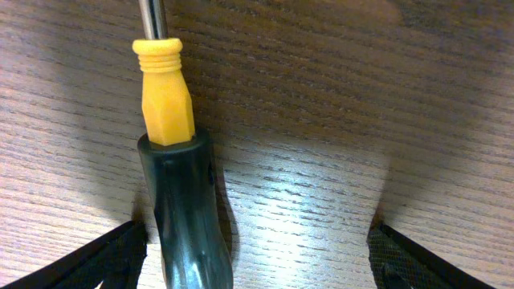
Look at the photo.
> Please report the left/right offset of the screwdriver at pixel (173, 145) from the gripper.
Left 0.8 inches.
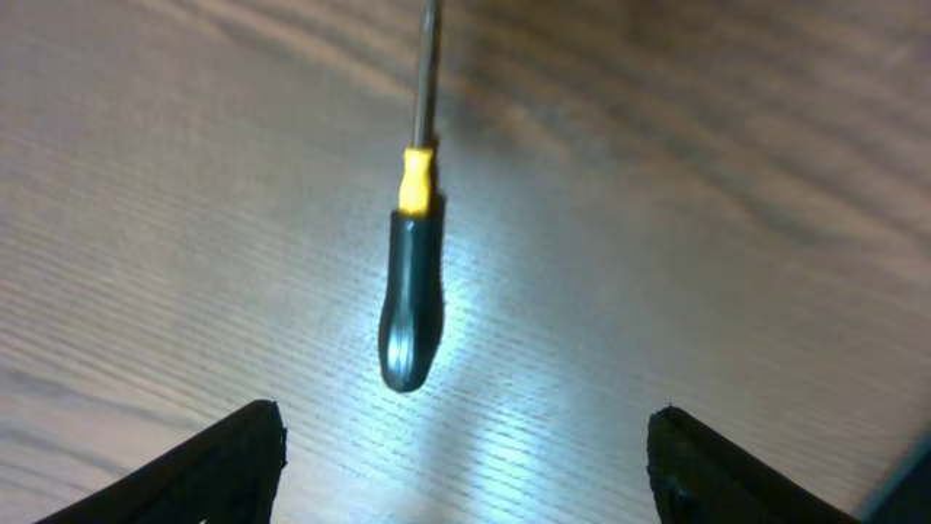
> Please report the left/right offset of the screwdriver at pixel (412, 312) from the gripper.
Left 0.9 inches.
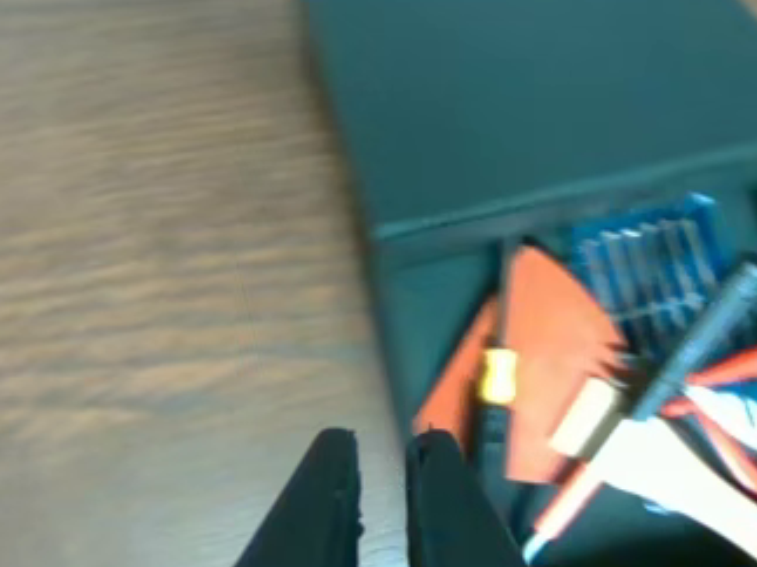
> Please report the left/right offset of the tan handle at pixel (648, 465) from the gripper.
Right 4.2 inches.
